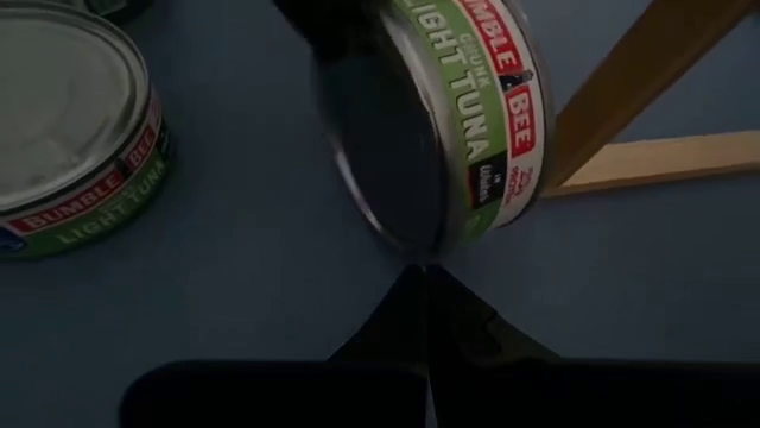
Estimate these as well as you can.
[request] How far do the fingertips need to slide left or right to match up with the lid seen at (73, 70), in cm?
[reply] Left: 11cm.
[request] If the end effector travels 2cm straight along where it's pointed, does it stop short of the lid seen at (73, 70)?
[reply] Yes.
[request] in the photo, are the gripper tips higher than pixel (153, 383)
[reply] Yes.
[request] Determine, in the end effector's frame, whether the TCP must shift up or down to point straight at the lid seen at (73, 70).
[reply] Up.
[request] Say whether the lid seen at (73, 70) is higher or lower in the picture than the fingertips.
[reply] Higher.
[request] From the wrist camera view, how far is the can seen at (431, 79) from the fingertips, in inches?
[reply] 2in.
